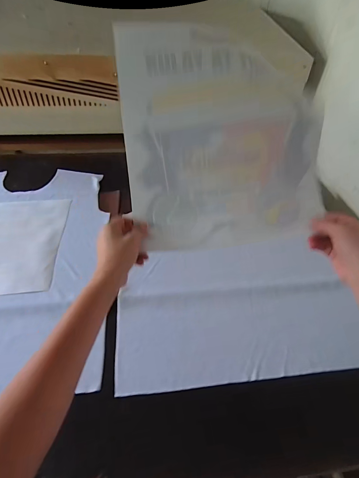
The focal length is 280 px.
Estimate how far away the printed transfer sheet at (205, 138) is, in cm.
44.6
